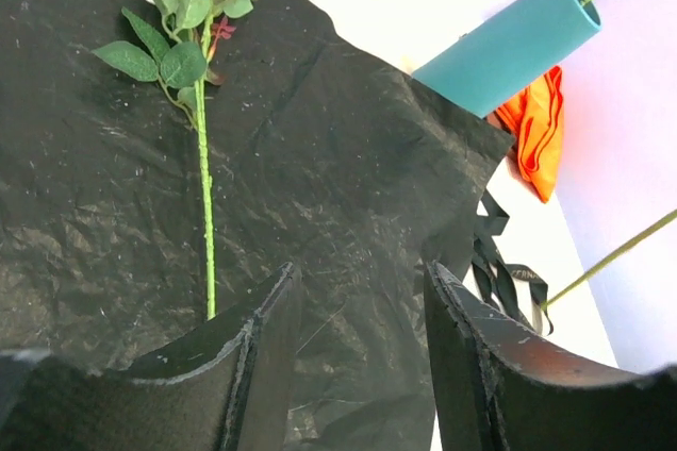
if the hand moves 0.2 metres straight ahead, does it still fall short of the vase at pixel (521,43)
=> yes
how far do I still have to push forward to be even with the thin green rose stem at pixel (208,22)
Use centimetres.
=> 27.6
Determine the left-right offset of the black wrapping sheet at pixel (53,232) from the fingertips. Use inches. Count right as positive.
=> -7.2
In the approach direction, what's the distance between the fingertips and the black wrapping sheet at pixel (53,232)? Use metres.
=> 0.083
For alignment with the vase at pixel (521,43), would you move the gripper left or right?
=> right
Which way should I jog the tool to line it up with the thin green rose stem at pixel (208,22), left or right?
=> left
